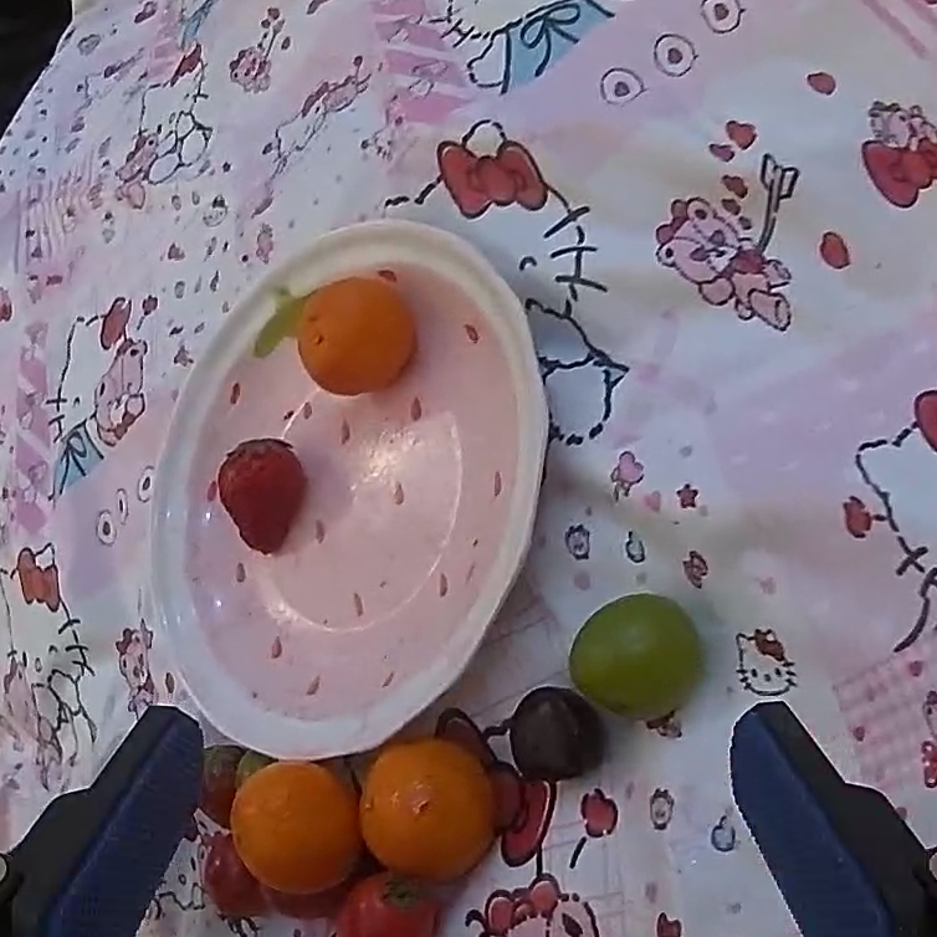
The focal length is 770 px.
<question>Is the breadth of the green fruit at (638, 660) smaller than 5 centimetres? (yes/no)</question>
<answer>yes</answer>
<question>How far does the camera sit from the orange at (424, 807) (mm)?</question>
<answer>roughly 204 millimetres</answer>
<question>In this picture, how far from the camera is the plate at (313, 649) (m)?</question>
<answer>roughly 0.28 metres</answer>
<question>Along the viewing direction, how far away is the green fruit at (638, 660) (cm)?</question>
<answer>roughly 18 centimetres</answer>
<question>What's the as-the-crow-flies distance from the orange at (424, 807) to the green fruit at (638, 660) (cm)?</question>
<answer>roughly 7 centimetres</answer>
